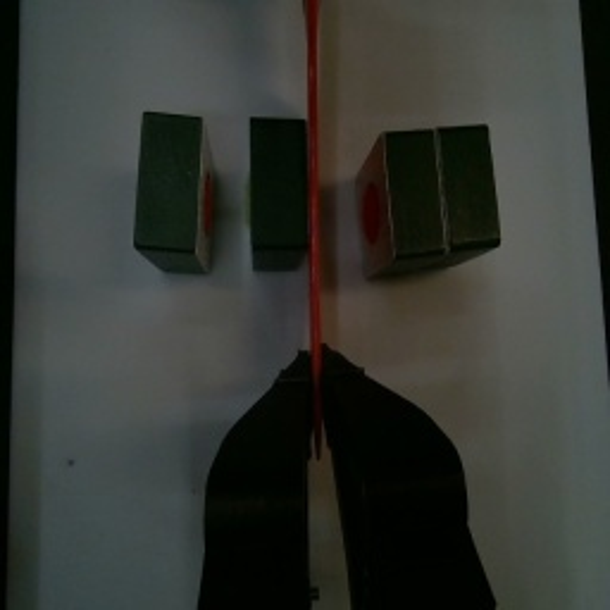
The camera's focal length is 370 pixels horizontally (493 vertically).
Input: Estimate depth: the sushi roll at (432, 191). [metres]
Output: 0.128 m
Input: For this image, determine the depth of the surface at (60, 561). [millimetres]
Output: 143 mm
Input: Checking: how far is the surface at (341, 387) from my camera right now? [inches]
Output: 4.1 in
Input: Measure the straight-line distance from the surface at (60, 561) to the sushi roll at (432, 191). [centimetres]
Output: 17.6 cm
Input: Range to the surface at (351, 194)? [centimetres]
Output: 16.7 cm
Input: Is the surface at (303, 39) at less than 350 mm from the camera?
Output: yes
